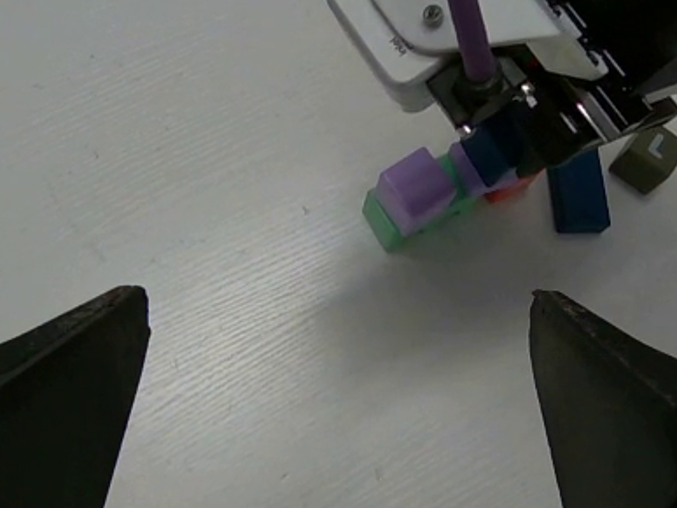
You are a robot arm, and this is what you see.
Query: Filling the blank in 'the blue block at x=576, y=184 is to the ___ of the lilac cube at x=417, y=190', which word makes it false, left or right? Return JSON.
Result: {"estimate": "left"}
Query: Cropping steadily from the left border, which object starts losing pixels first: the lilac cube at x=417, y=190 or the blue block at x=576, y=184? Return JSON.
Result: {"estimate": "the lilac cube"}
